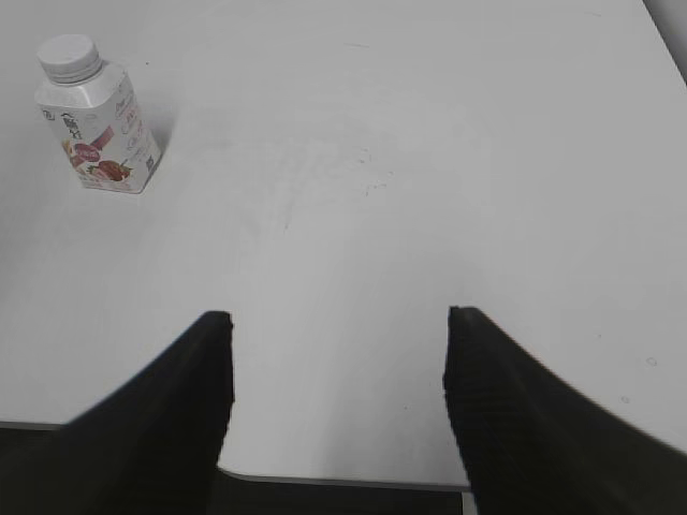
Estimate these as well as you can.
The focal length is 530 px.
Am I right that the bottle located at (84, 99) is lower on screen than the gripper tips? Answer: no
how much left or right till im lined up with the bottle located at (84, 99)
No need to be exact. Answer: 7 in left
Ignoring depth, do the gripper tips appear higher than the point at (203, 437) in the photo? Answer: yes
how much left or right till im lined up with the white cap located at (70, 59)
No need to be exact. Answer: 7 in left
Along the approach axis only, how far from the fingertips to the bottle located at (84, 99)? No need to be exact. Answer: 12 in
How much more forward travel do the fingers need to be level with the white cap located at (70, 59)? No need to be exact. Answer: 12 in
